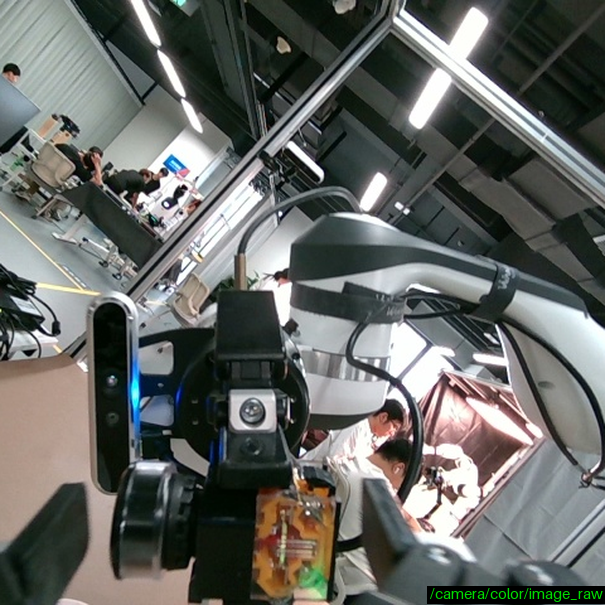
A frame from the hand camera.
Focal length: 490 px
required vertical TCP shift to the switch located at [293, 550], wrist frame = 0.019 m down
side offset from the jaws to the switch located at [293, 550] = 0.022 m right
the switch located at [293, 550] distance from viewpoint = 0.164 m
